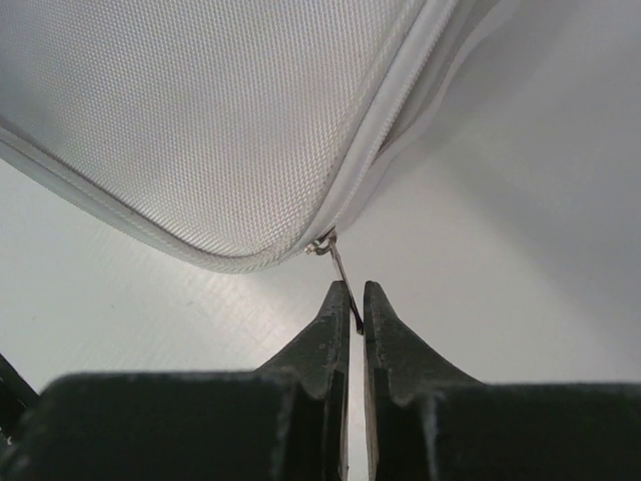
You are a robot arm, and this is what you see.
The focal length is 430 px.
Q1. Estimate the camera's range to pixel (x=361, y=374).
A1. It's about 7.4 centimeters away.

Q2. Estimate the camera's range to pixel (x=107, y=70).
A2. It's about 17.2 centimeters away.

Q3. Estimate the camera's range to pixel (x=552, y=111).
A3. It's about 20.0 centimeters away.

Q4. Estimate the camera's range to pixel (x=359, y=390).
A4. It's about 7.2 centimeters away.

